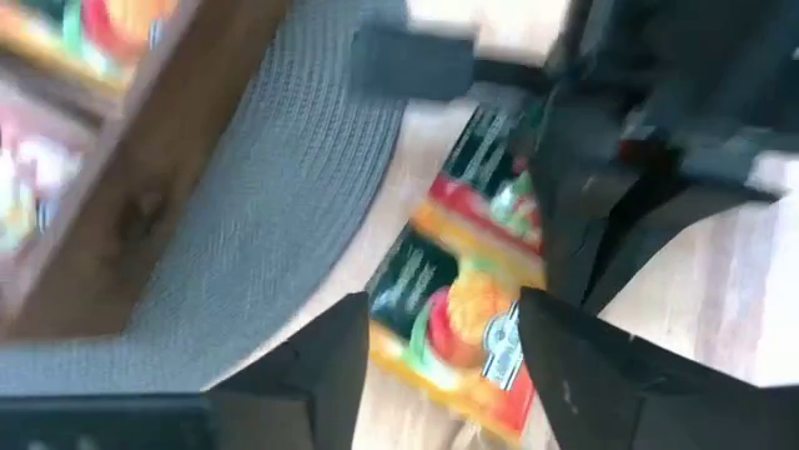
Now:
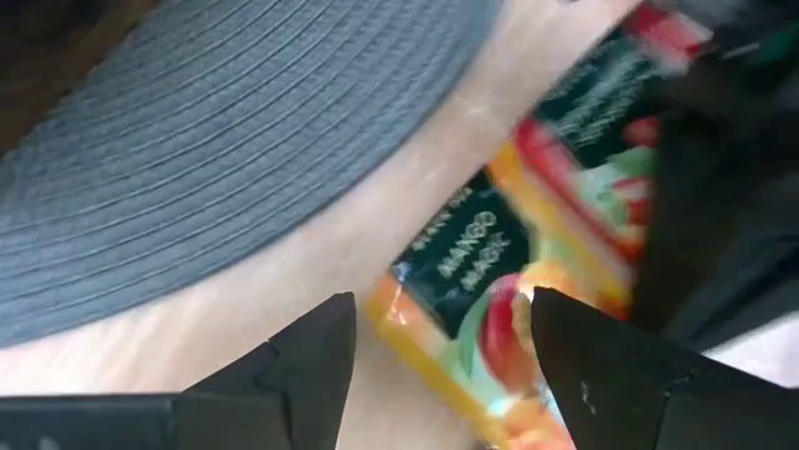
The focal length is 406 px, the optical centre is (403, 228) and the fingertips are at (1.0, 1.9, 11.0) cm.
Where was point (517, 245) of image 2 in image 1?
[446, 266]
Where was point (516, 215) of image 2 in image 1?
[443, 248]
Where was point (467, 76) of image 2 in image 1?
[390, 170]
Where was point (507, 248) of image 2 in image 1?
[436, 271]
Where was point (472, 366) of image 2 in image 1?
[424, 357]
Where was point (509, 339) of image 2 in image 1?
[449, 334]
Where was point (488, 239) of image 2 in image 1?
[422, 267]
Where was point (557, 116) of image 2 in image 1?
[459, 174]
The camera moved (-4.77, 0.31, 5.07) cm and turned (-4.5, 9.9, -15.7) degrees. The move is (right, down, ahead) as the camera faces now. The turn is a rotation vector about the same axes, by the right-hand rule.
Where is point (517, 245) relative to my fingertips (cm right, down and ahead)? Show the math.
Same point in image 1: (446, 266)
Lens distortion: small
Corrected for the turn = (446, 266) rotated by (4.5, -9.9, 15.7) degrees = (369, 235)
Disparity in x = 369 - 517 = -148 px
Pixels from centre = 369 - 403 = -34 px
Depth = (focal length · move right - pixels from centre · move ahead) / disparity = (406 · (-4.77) - (-34) · 5.07) / (-148) = (-1936.62 - (-172.38)) / (-148) = -1764.24 / (-148) = 11.9 cm
Right of the camera = (x - centre x) · depth / focal length = (517 - 403) · 11.9 / 406 = 3.3 cm
Down from the camera = (y - centre y) · depth / focal length = (245 - 228) · 11.9 / 406 = 0.5 cm
Offset = (right, down, depth) - fingertips = (3.3, 0.5, 11.9) - (1.0, 1.9, 11.0) = (2.3, -1.4, 0.9) cm
If I closed now, would that point be between the fingertips? maybe
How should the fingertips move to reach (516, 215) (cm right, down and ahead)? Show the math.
Same point in image 1: (443, 248)
Lens distortion: small
Corrected for the turn = (443, 248) rotated by (4.5, -9.9, 15.7) degrees = (371, 217)
Disparity in x = 371 - 516 = -145 px
Pixels from centre = 371 - 403 = -32 px
Depth = (focal length · move right - pixels from centre · move ahead) / disparity = (406 · (-4.77) - (-32) · 5.07) / (-145) = (-1936.62 - (-162.24)) / (-145) = -1774.38 / (-145) = 12.2 cm
Right of the camera = (x - centre x) · depth / focal length = (516 - 403) · 12.2 / 406 = 3.4 cm
Down from the camera = (y - centre y) · depth / focal length = (215 - 228) · 12.2 / 406 = -0.4 cm
Offset = (right, down, depth) - fingertips = (3.4, -0.4, 12.2) - (1.0, 1.9, 11.0) = (2.4, -2.3, 1.2) cm
If I closed now, would that point be between the fingertips? no
